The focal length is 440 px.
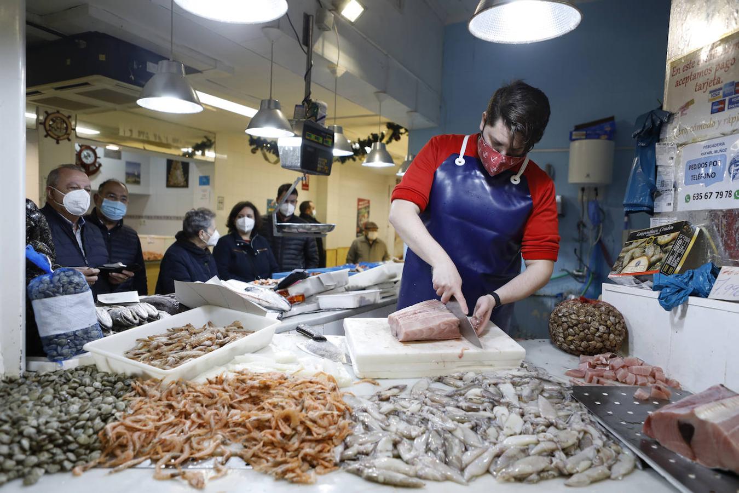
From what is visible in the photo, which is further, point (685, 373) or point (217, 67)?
point (217, 67)

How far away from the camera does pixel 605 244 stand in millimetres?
5613

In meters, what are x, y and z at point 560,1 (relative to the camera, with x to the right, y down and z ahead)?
(0.83, -1.06, 1.92)

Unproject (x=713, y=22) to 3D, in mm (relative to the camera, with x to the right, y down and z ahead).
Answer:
(1788, -1165, 2299)

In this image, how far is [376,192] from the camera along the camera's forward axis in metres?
14.9

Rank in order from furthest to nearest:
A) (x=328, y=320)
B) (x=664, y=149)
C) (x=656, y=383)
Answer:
(x=328, y=320), (x=664, y=149), (x=656, y=383)

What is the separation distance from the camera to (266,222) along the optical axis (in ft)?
18.5

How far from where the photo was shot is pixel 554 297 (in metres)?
5.92

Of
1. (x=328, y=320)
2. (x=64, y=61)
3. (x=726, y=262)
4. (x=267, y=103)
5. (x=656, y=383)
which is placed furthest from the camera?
(x=64, y=61)

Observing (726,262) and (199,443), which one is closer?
(199,443)

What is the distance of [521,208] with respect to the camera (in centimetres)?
233

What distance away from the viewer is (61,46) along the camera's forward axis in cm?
450

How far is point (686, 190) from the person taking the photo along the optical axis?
96.2 inches

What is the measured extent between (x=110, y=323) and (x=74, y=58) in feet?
12.4

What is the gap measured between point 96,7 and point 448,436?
4510mm

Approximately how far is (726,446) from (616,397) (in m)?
0.47

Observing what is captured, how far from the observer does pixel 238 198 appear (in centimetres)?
970

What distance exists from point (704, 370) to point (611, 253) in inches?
163

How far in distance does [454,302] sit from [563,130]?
470 centimetres

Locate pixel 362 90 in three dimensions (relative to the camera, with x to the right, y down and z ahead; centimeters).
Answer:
(-9, -190, 539)

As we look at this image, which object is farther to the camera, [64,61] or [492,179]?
[64,61]

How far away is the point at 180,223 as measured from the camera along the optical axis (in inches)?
388

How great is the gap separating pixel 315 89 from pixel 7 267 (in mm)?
5164
